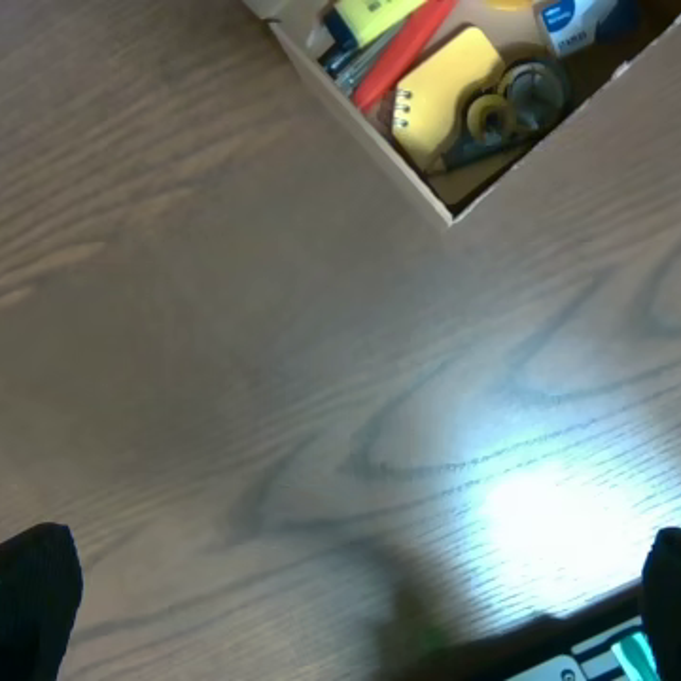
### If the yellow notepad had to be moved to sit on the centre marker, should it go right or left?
left

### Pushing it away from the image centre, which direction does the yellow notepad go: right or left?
right

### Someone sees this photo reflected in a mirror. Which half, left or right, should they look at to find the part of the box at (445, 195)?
left

